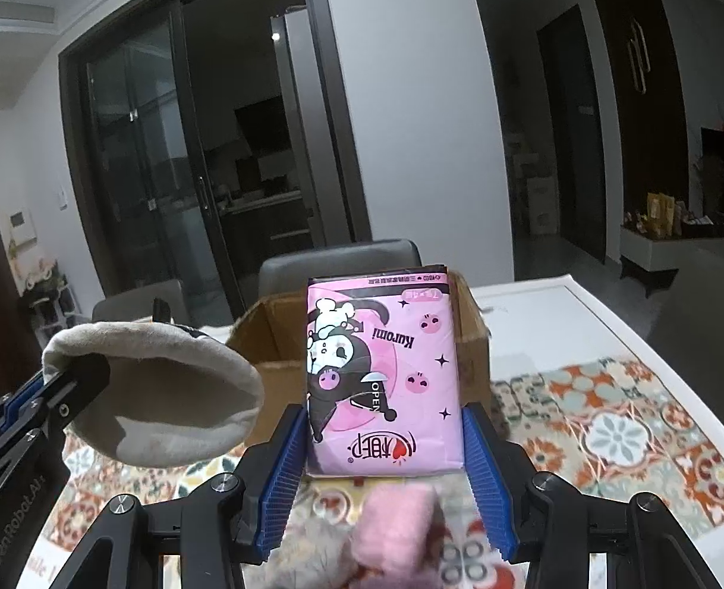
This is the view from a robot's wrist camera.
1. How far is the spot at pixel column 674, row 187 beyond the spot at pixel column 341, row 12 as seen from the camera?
68 centimetres
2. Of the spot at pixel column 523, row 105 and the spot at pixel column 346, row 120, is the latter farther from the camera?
no
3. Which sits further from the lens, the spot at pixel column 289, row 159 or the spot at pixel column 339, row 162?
the spot at pixel column 289, row 159
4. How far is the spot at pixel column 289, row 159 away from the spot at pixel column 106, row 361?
370 centimetres
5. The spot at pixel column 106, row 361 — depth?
13 centimetres
